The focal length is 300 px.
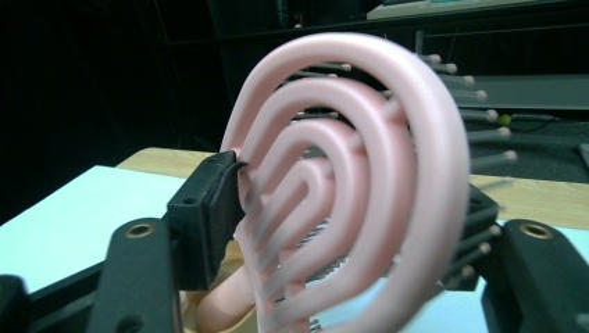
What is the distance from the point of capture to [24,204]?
39.26 inches

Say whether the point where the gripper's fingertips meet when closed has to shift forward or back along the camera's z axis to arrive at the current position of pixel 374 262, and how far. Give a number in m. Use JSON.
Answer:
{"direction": "back", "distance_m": 0.040}

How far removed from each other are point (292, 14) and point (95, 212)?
1.723 meters

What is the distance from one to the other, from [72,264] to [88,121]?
104.2 centimetres

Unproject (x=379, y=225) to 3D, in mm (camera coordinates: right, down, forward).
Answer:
(20, 14, 70)

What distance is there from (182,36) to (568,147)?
187.4 centimetres

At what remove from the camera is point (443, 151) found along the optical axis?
6.1 centimetres

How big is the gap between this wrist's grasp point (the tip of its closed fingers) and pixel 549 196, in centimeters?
32.4

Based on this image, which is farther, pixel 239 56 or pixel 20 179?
pixel 239 56

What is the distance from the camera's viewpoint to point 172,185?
16.62 inches

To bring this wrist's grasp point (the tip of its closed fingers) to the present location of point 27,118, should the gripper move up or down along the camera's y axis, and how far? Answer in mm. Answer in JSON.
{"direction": "up", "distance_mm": 163}

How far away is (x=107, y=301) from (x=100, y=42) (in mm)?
1408

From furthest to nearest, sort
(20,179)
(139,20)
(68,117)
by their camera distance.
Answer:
1. (139,20)
2. (68,117)
3. (20,179)

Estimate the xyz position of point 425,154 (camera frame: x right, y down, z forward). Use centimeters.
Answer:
(2.8, -0.2, 6.3)

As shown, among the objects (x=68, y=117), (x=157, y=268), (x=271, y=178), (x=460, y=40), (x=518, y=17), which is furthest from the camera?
(x=460, y=40)

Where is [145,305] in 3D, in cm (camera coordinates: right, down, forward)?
(-2.7, 2.5, 5.4)

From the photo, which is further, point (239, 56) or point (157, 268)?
point (239, 56)

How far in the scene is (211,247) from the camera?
3.37 inches

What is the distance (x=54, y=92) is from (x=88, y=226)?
947 millimetres

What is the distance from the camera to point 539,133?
5.247 ft

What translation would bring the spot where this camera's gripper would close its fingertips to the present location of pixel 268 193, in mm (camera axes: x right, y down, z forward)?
(-19, 4, 9)

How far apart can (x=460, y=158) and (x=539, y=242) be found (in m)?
0.032

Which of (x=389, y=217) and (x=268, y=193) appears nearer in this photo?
(x=389, y=217)

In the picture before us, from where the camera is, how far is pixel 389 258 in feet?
0.234

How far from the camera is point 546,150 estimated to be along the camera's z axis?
147.2 cm

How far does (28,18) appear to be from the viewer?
955 mm

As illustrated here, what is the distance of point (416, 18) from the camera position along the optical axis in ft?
2.792
